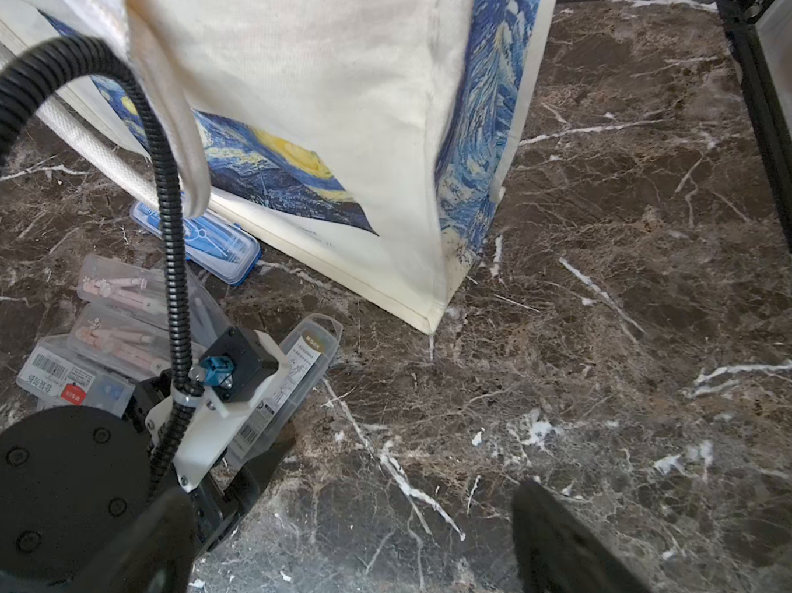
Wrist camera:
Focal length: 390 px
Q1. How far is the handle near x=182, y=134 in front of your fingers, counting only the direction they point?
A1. approx. 3.8in

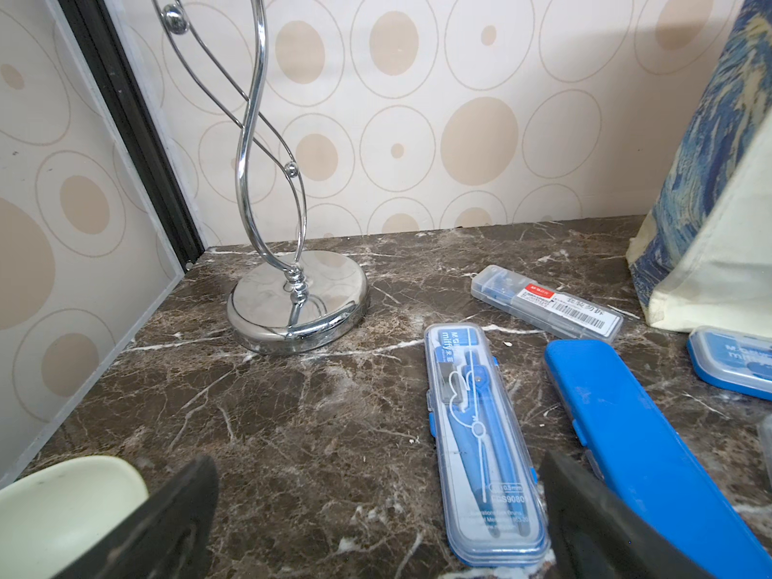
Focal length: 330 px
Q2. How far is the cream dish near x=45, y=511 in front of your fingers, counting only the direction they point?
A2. approx. 1.3in

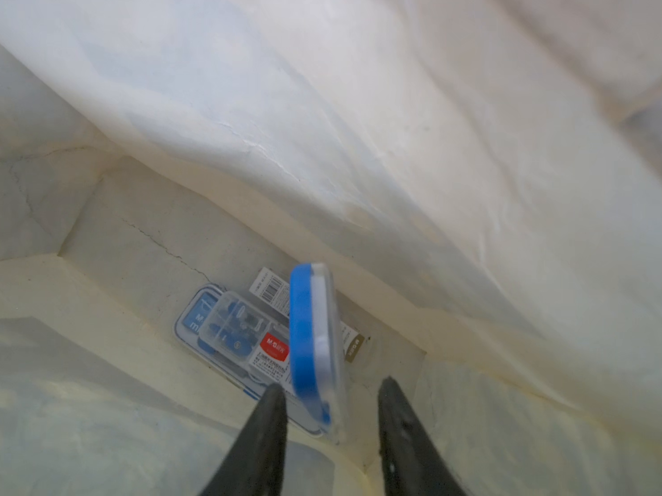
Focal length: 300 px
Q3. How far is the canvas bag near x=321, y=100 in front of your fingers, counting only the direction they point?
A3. approx. 2.2in

